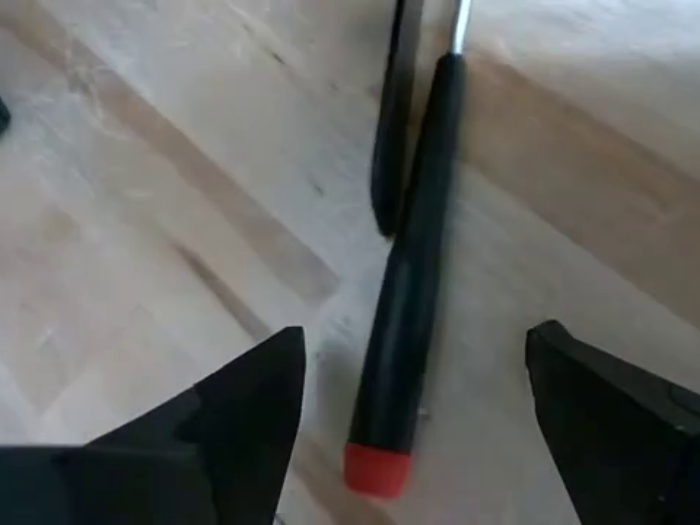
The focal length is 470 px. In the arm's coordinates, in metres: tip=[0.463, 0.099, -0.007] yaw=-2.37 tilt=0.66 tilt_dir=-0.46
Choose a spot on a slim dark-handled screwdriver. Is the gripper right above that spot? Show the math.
Slim dark-handled screwdriver: at (406, 292)
Where the gripper would land: (417, 345)
Error right in the picture ≈ -0.002 m
Error up in the picture ≈ 0.011 m
Picture right, in the arm's axes = (cos(yaw), sin(yaw)) = (cos(-2.37), sin(-2.37)) = (-0.717, -0.697)
Picture up, in the arm's axes = (-sin(yaw), cos(yaw)) = (0.697, -0.717)
Move = error right × picture right + error up × picture up = -0.002 × (-0.717, -0.697) + 0.011 × (0.697, -0.717) = (0.009, -0.006) m
New position = tip + move = (0.463, 0.099) + (0.009, -0.006) = (0.472, 0.093) m
Distance to move = √(0.009² + (-0.006)²) = 0.011 m
Lined up (within 0.02 m)? 0.011 < 0.02, so yes
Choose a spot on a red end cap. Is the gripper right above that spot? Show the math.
Red end cap: at (375, 470)
Where the gripper would land: (417, 345)
Error right in the picture ≈ -0.009 m
Error up in the picture ≈ -0.028 m
Picture right, in the arm's axes = (cos(yaw), sin(yaw)) = (cos(-2.37), sin(-2.37)) = (-0.717, -0.697)
Picture up, in the arm's axes = (-sin(yaw), cos(yaw)) = (0.697, -0.717)
Move = error right × picture right + error up × picture up = -0.009 × (-0.717, -0.697) + (-0.028) × (0.697, -0.717) = (-0.013, 0.026) m
New position = tip + move = (0.463, 0.099) + (-0.013, 0.026) = (0.450, 0.125) m
Distance to move = √((-0.013)² + 0.026²) = 0.029 m
Lined up (within 0.02 m)? 0.029 ≥ 0.02, so no
